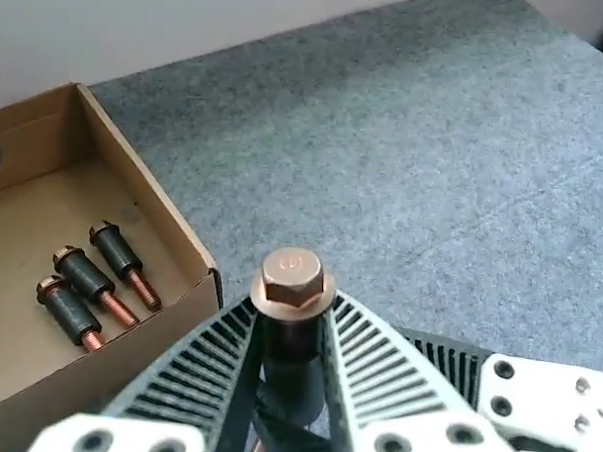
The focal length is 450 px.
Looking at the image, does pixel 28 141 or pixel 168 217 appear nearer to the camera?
pixel 168 217

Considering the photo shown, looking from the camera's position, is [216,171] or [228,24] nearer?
[216,171]

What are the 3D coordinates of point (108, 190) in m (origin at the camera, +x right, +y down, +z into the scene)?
(-0.137, -0.025, 0.318)

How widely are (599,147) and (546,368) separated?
0.385m

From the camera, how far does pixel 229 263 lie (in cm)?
30.1

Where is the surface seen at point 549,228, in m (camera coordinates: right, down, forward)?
(0.196, 0.002, 0.357)

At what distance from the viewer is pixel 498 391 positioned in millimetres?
120

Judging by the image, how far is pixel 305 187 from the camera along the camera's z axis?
1.138 ft

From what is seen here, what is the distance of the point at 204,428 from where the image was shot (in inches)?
3.07

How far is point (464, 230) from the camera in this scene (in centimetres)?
35.2

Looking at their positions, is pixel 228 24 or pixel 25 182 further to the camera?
pixel 228 24

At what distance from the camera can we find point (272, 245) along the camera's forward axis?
0.314 metres

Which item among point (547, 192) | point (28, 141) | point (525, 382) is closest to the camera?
point (525, 382)

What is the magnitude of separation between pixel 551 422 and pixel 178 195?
0.885ft

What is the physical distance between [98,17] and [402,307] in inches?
13.47

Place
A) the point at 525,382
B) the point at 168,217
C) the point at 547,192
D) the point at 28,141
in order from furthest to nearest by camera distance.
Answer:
1. the point at 547,192
2. the point at 28,141
3. the point at 168,217
4. the point at 525,382

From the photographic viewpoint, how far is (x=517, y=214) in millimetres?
363

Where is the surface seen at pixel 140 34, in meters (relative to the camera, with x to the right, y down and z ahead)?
(-0.146, -0.174, 0.408)

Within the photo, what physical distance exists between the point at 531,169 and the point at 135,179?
32.4cm

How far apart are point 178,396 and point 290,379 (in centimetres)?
3.7

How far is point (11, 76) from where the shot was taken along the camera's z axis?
375 mm

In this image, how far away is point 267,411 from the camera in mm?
123

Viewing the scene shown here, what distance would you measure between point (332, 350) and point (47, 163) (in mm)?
299
